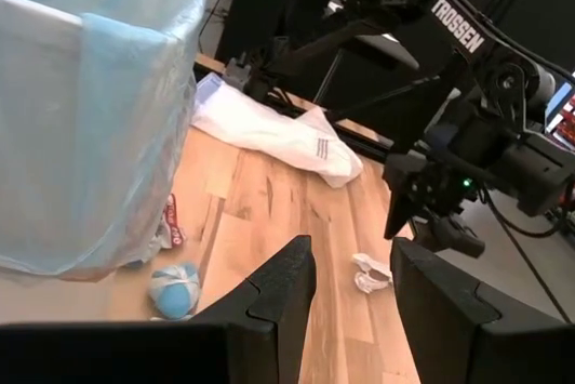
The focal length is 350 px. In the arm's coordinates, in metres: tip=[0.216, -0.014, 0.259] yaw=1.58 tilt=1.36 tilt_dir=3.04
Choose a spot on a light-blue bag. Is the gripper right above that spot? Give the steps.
Light-blue bag: pixel (85, 57)
Spot straight below the gripper: below the picture
Offset right in the picture ≈ -0.103 m
Offset up in the picture ≈ 0.041 m
Picture right, in the arm's axes = (cos(yaw), sin(yaw)) = (cos(1.58), sin(1.58)) = (-0.009, 1.000)
Picture up, in the arm's axes = (-sin(yaw), cos(yaw)) = (-1.000, -0.009)
Move = offset right · picture right + offset up · picture up = -0.103 · (-0.009, 1.000) + 0.041 · (-1.000, -0.009) = (-0.040, -0.103) m
New position = tip + move = (0.216, -0.014) + (-0.040, -0.103) = (0.176, -0.117) m
Distance to move = √((-0.040)² + (-0.103)²) = 0.110 m
Lined up (within 0.02 m)? 0.110 ≥ 0.02, so no
